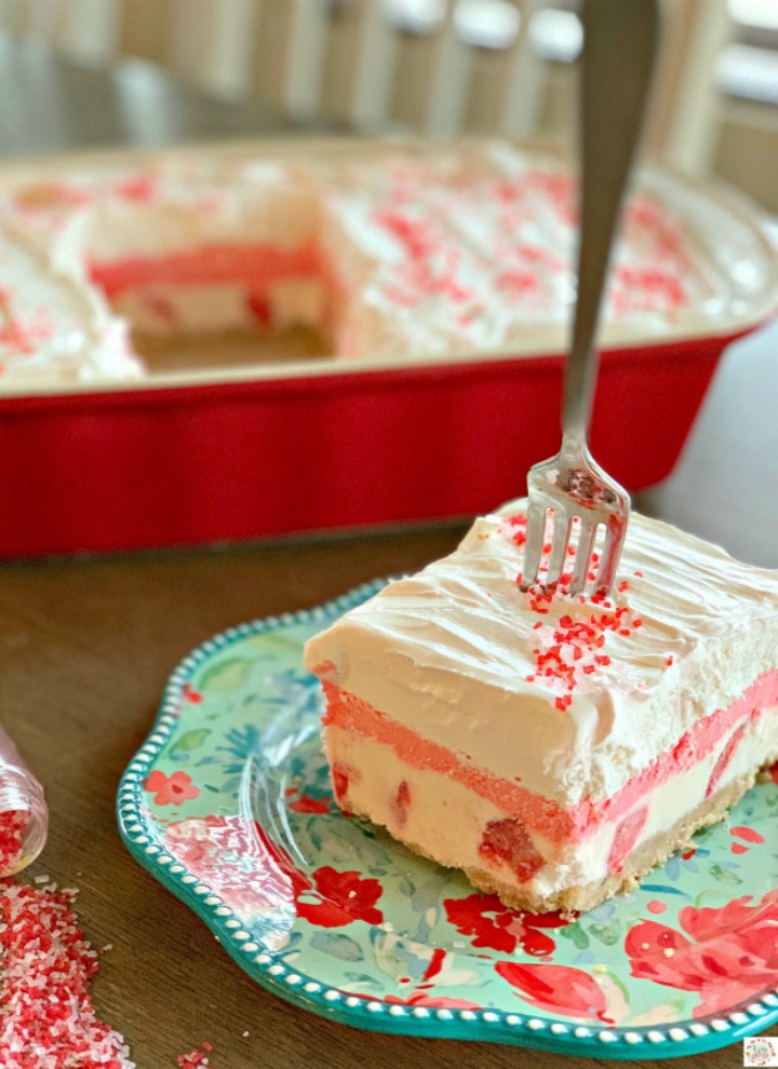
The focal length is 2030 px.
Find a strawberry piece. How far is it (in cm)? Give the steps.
Position in the image: (511, 848)
Opposite edges: (486, 825), (536, 871)
Apparent span = sqrt((536 - 486)^2 + (871 - 825)^2) = 68 px
True span ≈ 1.7 cm
Depth = focal length * true span / apparent span = 2030 * 1.7 / 68 = 50.8 cm
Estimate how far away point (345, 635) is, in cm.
51.3
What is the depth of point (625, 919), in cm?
50.7
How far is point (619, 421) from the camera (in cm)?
67.3
